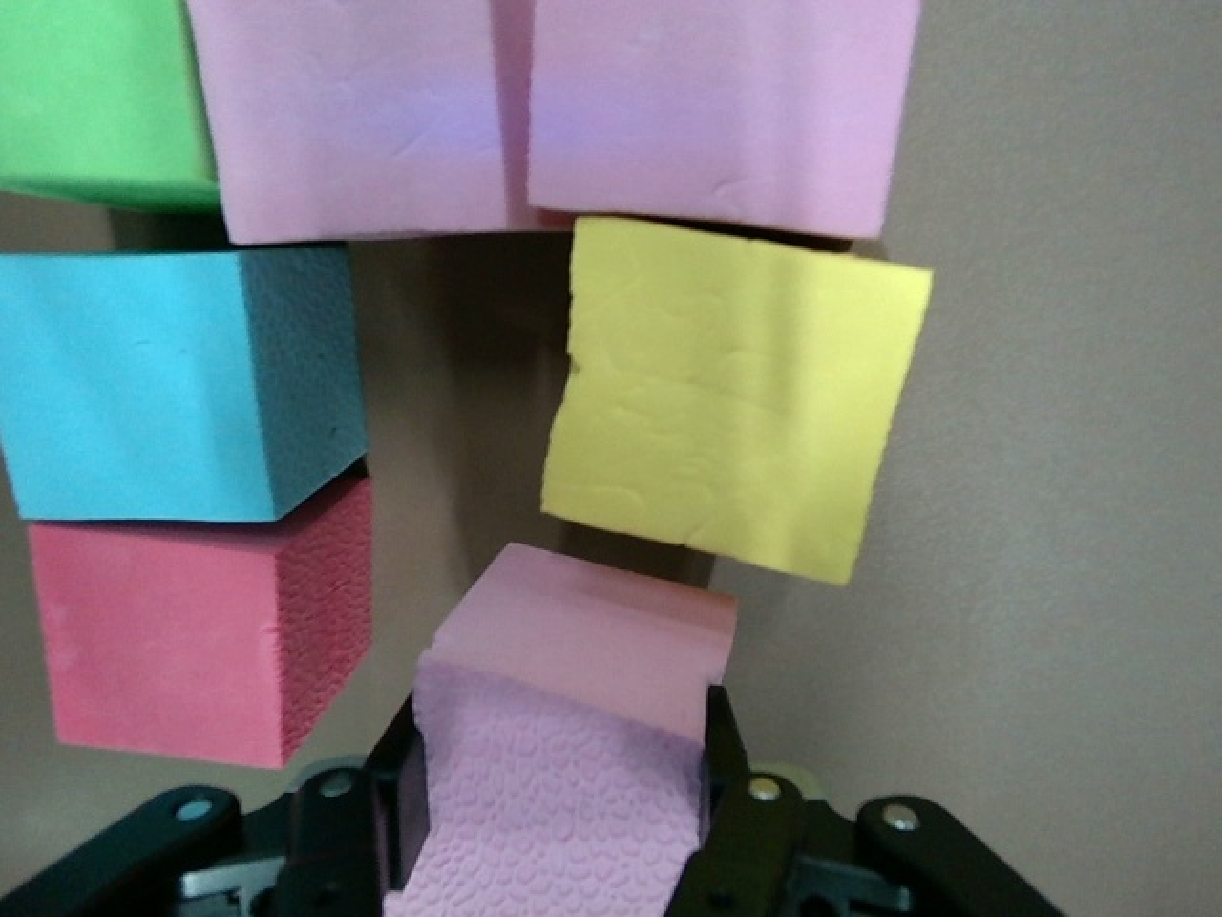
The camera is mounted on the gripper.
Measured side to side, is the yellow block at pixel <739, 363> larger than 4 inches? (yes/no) no
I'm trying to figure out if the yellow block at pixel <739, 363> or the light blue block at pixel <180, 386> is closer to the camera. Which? the yellow block
